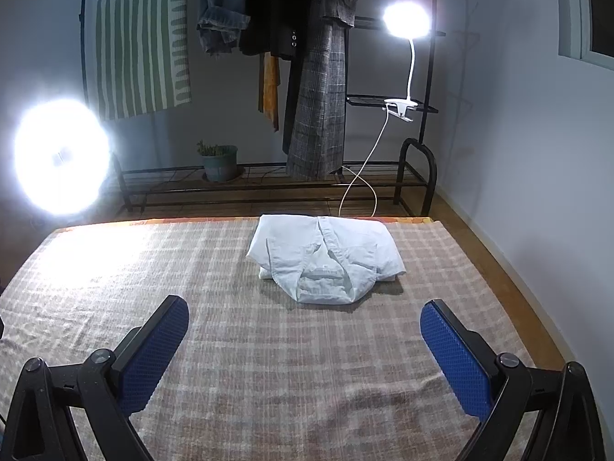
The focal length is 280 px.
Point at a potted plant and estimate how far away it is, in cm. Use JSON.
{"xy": [220, 159], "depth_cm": 104.9}
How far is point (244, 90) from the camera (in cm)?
130.8
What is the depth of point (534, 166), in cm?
82.2
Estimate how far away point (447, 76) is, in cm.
130.3
